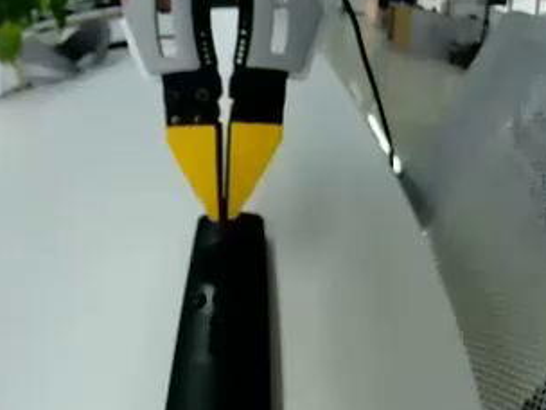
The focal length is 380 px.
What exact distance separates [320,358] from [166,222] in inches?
4.81

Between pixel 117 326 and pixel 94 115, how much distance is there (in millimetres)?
291

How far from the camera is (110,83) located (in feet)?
1.552

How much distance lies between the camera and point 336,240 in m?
0.211

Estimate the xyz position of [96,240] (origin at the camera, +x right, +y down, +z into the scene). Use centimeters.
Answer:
(-10.2, 1.9, 20.4)

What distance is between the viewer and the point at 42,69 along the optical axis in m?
0.478

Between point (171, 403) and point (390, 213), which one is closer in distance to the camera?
point (171, 403)

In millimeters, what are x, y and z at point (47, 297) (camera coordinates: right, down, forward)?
(-115, 45, 166)

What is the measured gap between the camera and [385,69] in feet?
9.464

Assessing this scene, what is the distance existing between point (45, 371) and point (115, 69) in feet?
1.728

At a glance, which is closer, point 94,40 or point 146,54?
point 146,54

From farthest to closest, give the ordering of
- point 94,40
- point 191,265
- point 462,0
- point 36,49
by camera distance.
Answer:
point 462,0 → point 94,40 → point 36,49 → point 191,265

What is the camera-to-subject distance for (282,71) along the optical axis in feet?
0.476

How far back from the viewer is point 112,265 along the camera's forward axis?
18.8cm

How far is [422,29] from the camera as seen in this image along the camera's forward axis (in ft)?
10.289

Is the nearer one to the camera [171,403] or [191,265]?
[171,403]

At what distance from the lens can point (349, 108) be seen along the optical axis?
384mm

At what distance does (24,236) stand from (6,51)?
0.413 meters

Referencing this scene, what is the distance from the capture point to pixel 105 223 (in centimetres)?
21.8

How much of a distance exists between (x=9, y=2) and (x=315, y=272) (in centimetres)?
56.9

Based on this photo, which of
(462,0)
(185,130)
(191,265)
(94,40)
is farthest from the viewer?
(462,0)

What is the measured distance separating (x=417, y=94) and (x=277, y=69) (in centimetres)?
260.2

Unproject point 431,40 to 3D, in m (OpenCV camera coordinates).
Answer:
(1.514, -1.564, 3.126)
